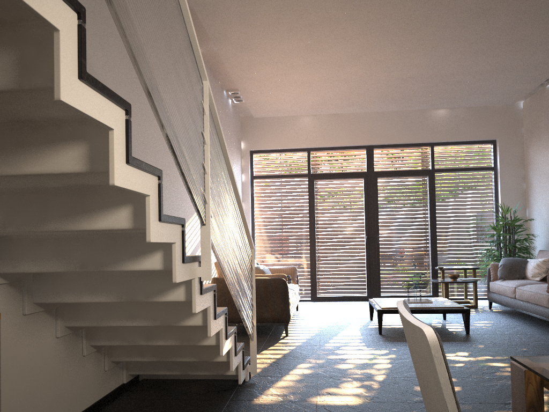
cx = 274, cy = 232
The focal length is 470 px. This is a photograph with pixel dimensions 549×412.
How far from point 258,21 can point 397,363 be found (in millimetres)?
3681

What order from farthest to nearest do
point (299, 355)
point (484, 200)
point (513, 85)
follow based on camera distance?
point (484, 200) → point (513, 85) → point (299, 355)

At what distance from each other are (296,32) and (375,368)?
365 cm

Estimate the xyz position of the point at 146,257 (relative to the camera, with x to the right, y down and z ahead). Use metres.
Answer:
(-0.56, 0.11, 2.08)

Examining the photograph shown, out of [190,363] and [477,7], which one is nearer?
[190,363]

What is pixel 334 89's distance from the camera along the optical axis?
23.8ft

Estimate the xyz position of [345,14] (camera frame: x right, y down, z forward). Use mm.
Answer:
(724, -2236, 4873)

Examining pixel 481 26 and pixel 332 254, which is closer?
pixel 481 26

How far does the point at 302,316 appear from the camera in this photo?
7068mm

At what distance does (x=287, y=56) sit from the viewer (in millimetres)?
5914

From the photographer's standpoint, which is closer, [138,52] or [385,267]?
[138,52]

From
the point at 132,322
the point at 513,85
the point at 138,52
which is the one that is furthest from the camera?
the point at 513,85

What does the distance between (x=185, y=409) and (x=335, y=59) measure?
468 centimetres

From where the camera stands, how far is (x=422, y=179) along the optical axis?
29.1 ft

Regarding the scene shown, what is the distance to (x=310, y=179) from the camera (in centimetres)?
901

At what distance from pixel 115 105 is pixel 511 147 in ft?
28.3

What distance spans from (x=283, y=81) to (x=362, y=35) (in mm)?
1686

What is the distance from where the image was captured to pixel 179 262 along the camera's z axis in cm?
205

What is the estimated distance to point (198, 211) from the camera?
2.20 m

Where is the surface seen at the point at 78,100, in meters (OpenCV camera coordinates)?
(-0.51, -0.34, 1.23)

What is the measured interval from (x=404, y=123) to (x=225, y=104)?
3381 mm

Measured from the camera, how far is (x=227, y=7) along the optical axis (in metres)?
4.69

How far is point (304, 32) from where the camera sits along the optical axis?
528 cm
